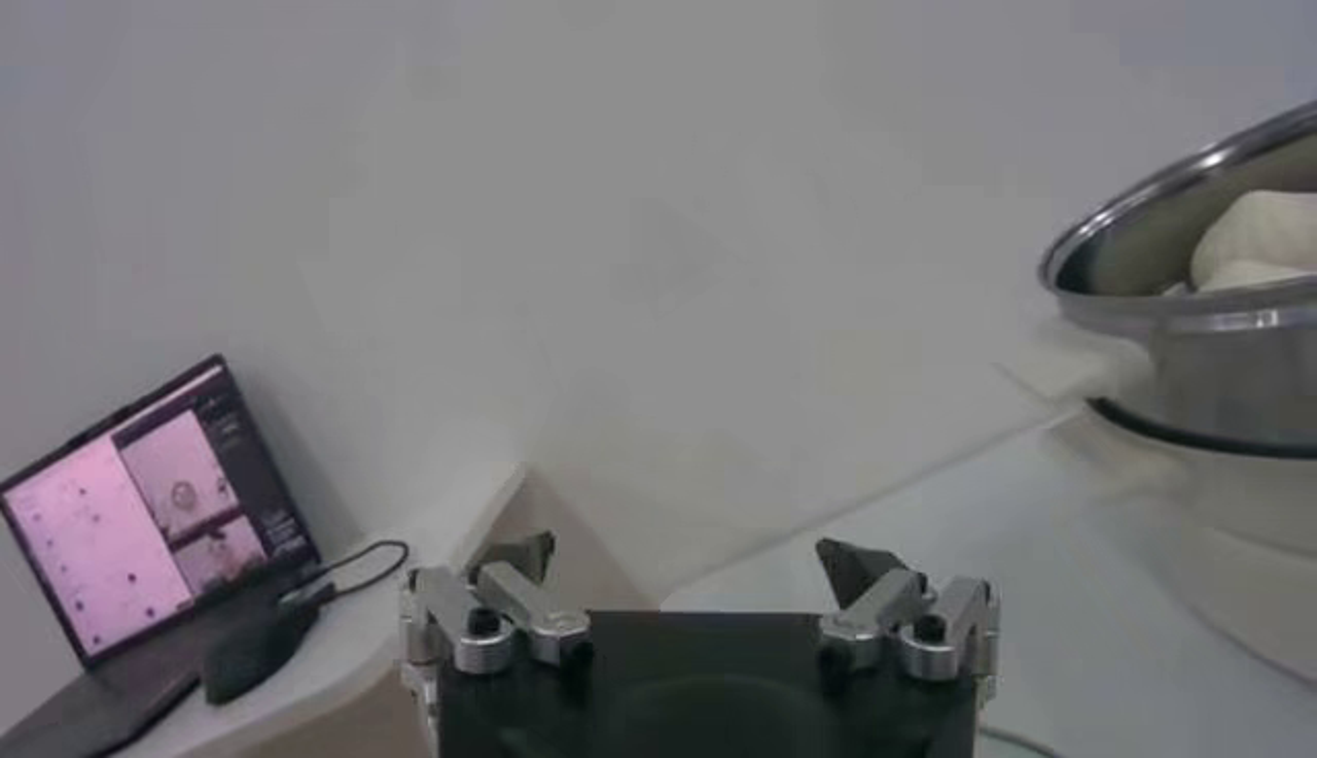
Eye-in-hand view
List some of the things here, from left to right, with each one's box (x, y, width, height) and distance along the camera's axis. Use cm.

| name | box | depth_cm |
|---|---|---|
| black laptop | [0, 356, 319, 402] | 74.8 |
| black computer mouse | [202, 601, 121, 103] | 48.7 |
| silver metal pot | [1039, 103, 278, 354] | 27.1 |
| white plush object | [1191, 192, 126, 98] | 36.6 |

